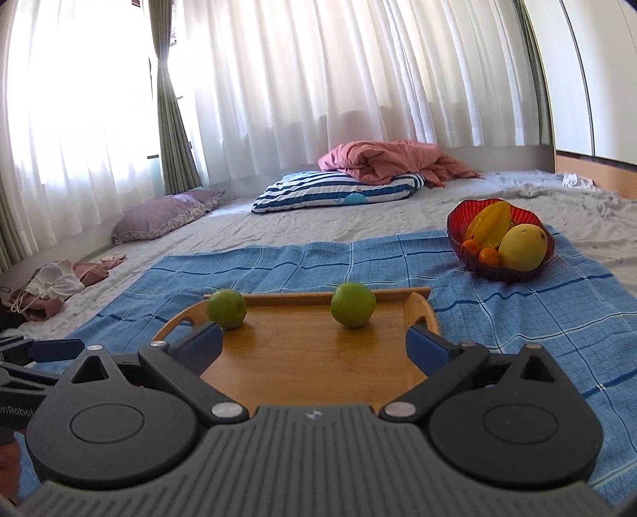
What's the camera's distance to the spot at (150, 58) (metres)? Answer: approx. 1.39 m
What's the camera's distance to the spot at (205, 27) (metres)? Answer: approx. 1.38 m
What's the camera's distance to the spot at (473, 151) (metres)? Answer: approx. 1.44 m
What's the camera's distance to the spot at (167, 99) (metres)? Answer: approx. 1.46 m
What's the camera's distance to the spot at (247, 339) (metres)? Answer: approx. 0.39 m
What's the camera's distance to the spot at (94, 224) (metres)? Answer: approx. 1.13 m
